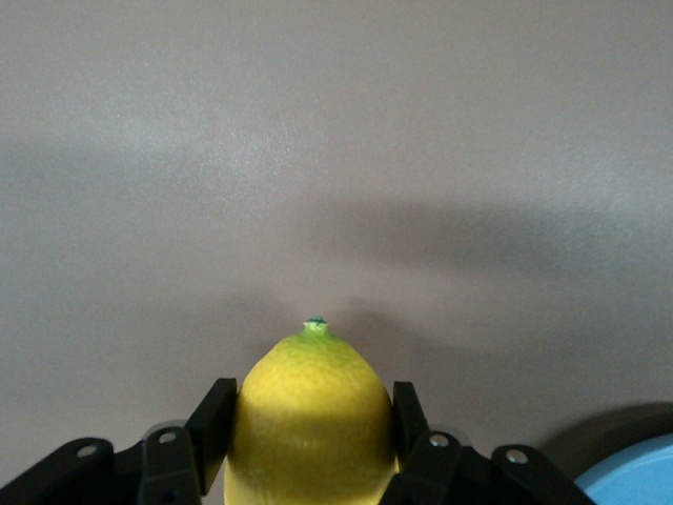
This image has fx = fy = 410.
Which object, the lemon at <311, 421> or the surface at <332, 268>, has more distance to the camera? Answer in a sentence.

The surface at <332, 268> is the more distant one.

From this vantage point, how far off is the surface at <432, 267>? [cm] Tell me briefly.

Somewhere near 20.1 centimetres.

Does the surface at <625, 227> lie farther from the camera than the surface at <396, 439>? Return a boolean.

true

If you stretched a string from the surface at <432, 267> straight to the lemon at <311, 421>, how long would it be? [cm] Tell me briefly.

About 10.4 centimetres, straight-line.

How far from the camera would you say the surface at <413, 149> is? [cm] Answer in a sentence.

That's 19.2 centimetres.

